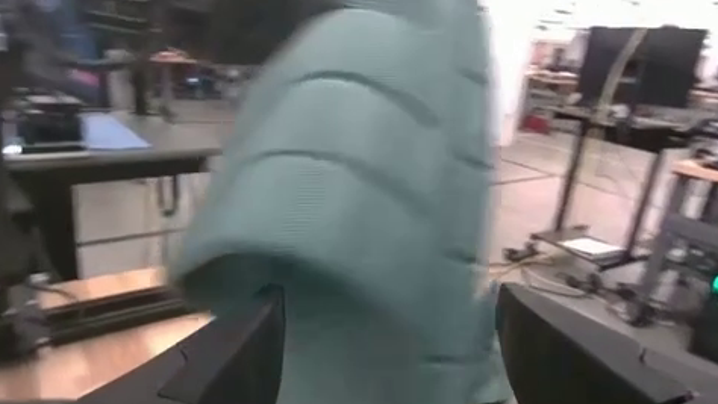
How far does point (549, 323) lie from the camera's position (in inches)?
3.34

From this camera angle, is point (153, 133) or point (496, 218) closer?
point (153, 133)

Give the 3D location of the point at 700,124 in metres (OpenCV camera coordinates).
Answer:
(1.886, -0.426, 2.756)

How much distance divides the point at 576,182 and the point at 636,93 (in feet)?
2.513

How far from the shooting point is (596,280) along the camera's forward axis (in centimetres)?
297.3

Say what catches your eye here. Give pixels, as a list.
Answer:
- sandal (358,230)

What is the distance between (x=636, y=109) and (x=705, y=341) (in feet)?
4.146

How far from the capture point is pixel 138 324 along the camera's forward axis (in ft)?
2.316

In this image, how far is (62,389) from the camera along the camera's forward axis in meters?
0.563

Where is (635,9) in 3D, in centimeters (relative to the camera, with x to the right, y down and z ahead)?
(240.0, -167.0, 435.1)

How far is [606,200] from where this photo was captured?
3.693 metres

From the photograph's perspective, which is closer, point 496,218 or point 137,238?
point 137,238

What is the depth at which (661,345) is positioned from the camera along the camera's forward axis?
7.855 feet

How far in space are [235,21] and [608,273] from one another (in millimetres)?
3308

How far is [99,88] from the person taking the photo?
2.907 feet

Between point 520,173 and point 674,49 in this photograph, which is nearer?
point 674,49

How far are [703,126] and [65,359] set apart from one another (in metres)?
3.166

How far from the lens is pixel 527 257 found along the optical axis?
3.269 m
